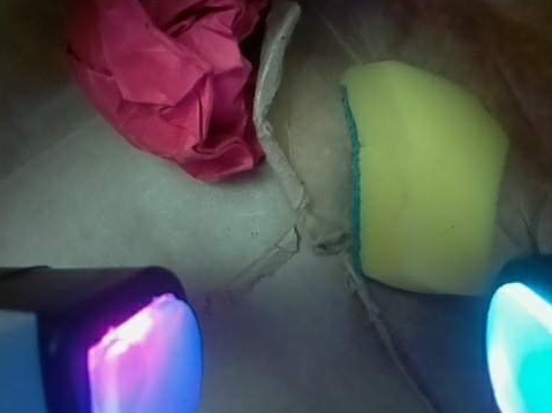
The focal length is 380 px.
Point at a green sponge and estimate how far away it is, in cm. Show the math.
Location: (429, 145)
Endpoints: (421, 70), (437, 292)
Size in pixels = sqrt((437 - 421)^2 + (292 - 70)^2) = 223 px
Real size ≈ 5.7 cm
Depth = focal length * real size / size in pixels = 380 * 5.7 / 223 = 9.7 cm
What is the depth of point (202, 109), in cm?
7.7
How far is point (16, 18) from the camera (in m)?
0.09
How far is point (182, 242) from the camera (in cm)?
10.8
